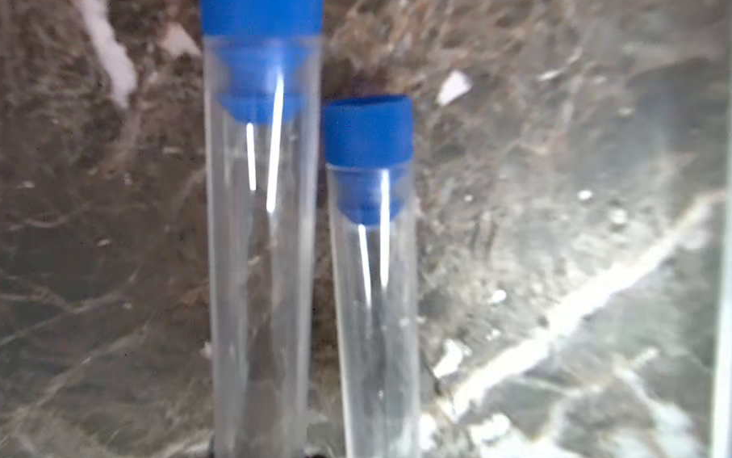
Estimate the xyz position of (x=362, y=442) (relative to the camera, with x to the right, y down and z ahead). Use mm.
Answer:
(-2, 42, 123)

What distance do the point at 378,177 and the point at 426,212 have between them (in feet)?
0.06

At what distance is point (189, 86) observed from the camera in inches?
3.92

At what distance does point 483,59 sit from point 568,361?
0.06m

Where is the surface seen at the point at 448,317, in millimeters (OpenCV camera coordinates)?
(15, 16, 117)

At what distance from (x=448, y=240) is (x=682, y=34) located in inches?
1.98

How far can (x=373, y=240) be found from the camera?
0.347 ft

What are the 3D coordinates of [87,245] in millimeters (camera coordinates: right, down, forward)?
(-60, 4, 108)

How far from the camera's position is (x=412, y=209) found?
0.11 meters

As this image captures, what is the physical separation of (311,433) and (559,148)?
74 mm

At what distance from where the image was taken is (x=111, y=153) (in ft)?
0.34

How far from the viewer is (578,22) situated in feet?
0.33

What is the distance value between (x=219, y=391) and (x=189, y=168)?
46mm

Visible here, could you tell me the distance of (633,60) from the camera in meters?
0.10

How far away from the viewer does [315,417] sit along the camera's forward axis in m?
0.12

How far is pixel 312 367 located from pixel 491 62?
67mm

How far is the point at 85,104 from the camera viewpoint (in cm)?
9.9

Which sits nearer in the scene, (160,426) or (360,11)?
(360,11)

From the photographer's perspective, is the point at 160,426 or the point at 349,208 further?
the point at 160,426

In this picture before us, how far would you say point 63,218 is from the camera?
0.347 ft
